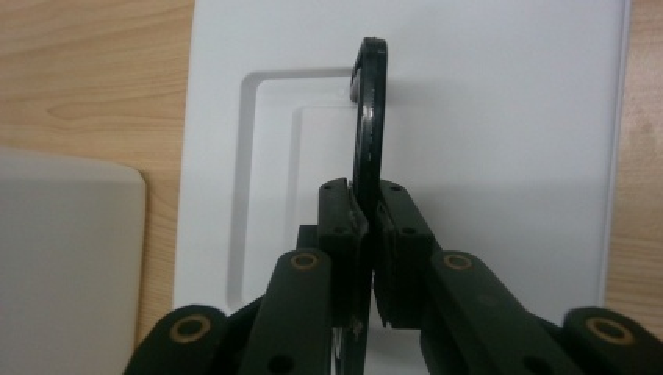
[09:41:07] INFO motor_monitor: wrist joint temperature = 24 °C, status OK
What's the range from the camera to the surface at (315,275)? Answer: 6.9 cm
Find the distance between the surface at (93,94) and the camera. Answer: 22.3 cm
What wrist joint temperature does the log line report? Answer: 24 °C
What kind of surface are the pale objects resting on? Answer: a light wood-grain surface
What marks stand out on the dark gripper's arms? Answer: brass-coloured rings
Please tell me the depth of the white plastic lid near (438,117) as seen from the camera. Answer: 13.4 cm
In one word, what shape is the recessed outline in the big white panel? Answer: rectangular
